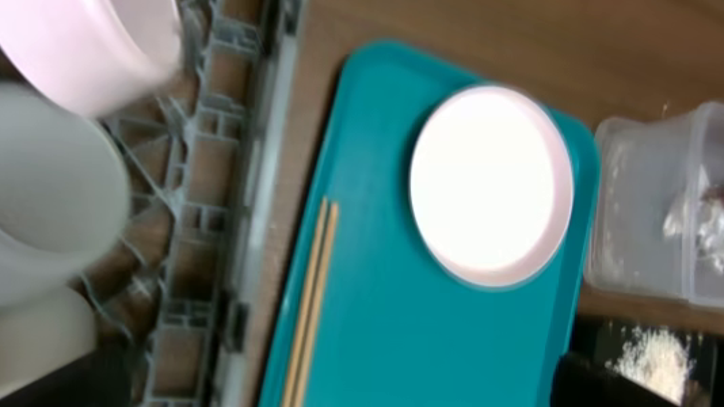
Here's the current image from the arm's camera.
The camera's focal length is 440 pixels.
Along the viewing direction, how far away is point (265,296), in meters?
I'd estimate 0.35 meters.
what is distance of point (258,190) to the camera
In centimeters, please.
Close to 25 centimeters.
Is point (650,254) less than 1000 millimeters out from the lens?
yep
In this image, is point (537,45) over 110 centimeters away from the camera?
nope
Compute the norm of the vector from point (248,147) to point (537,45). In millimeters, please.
I'd say 343 millimeters.
